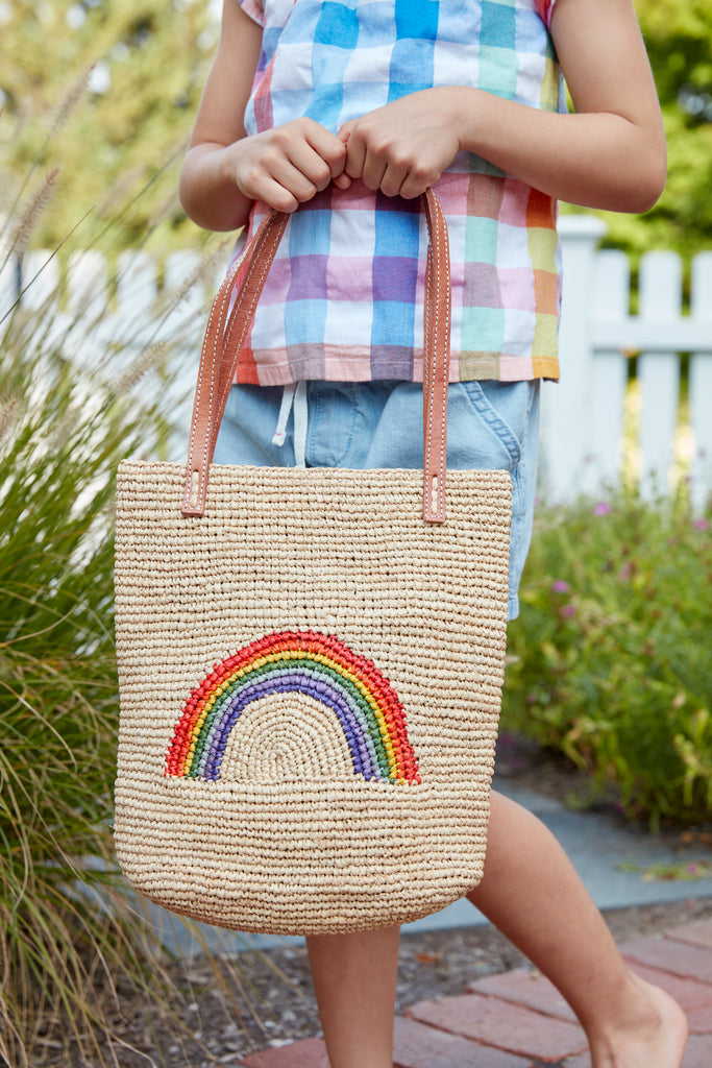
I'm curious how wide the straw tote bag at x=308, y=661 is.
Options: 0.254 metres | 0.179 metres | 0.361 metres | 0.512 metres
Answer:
0.254 metres
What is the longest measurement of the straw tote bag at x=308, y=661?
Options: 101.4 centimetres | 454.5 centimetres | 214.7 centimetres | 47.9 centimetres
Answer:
47.9 centimetres
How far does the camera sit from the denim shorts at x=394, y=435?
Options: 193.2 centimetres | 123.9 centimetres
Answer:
123.9 centimetres
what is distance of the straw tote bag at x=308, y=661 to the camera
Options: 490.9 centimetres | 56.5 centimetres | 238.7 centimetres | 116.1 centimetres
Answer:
116.1 centimetres
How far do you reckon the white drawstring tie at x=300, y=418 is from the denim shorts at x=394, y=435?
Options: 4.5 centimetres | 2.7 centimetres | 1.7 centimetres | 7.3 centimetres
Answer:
7.3 centimetres
